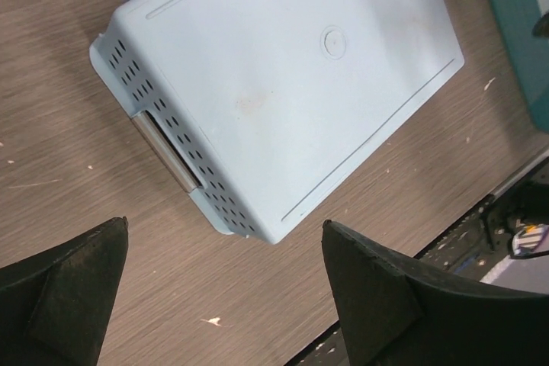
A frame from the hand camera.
Is the large white plastic basket near x=277, y=85 still farther away than 22 centimetres along the line the tool tip is pointing?
no

By how much, and which way, is the large white plastic basket near x=277, y=85 off to the side of the gripper, in cm?
3.7 right

